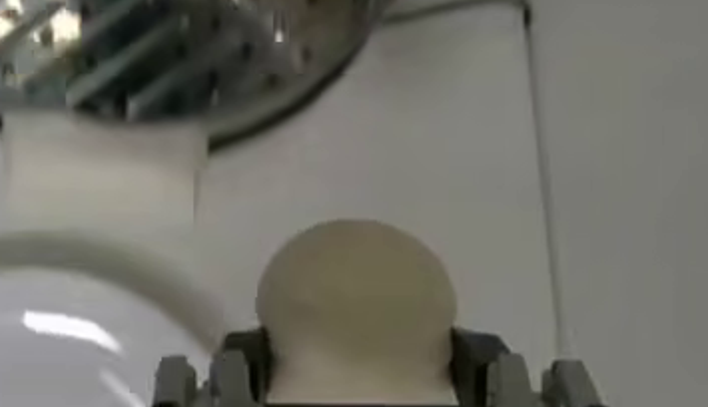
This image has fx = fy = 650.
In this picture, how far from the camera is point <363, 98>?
20.0 in

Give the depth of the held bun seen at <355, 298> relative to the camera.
8.9 in

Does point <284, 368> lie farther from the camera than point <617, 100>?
No

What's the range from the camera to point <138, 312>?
17.0 in

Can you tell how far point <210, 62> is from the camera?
13.5 in

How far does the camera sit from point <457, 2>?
21.2 in

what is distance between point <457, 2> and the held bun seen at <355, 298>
14.9 in

